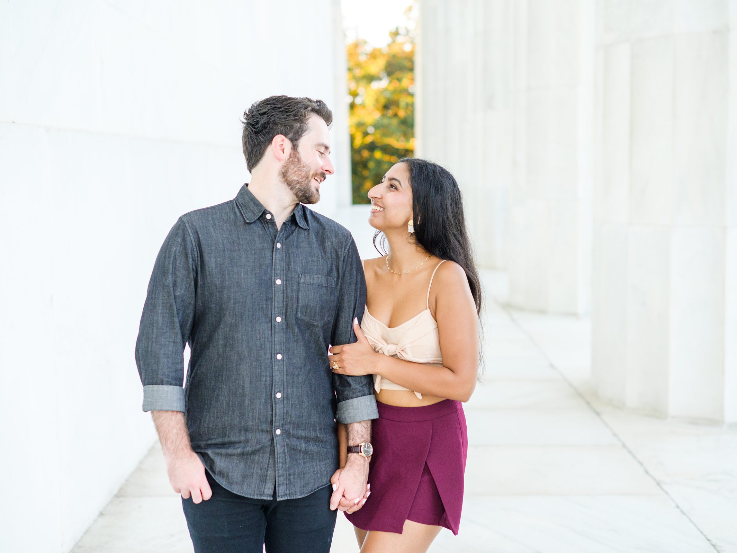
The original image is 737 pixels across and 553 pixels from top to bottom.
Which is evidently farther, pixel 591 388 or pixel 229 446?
pixel 591 388

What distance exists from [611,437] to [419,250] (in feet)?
13.1

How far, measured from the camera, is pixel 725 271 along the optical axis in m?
6.75

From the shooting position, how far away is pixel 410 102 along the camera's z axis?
55.7 meters

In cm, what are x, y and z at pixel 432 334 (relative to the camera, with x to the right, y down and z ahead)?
(26, 23, 318)

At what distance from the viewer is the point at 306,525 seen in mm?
2689

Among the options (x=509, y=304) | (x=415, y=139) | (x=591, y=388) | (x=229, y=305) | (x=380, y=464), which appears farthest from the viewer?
(x=415, y=139)

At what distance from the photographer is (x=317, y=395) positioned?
8.91ft

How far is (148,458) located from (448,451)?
361 centimetres

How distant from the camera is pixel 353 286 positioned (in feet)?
9.20

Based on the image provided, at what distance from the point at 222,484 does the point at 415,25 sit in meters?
57.2

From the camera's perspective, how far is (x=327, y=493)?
274 centimetres

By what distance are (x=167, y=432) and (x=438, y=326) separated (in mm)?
1172

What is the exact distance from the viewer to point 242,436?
261cm

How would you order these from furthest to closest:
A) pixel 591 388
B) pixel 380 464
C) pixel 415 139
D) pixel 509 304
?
pixel 415 139, pixel 509 304, pixel 591 388, pixel 380 464

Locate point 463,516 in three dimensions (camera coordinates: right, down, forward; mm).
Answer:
(614, 1549, 5079)

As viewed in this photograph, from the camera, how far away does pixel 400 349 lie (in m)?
3.15

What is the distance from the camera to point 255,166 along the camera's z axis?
2.77m

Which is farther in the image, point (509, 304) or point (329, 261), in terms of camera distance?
point (509, 304)

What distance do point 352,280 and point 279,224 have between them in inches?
13.0

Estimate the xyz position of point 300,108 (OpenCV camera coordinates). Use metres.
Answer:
(-0.23, -0.57, 2.67)

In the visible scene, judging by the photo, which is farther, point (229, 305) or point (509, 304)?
point (509, 304)

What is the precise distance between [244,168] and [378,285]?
7675 millimetres
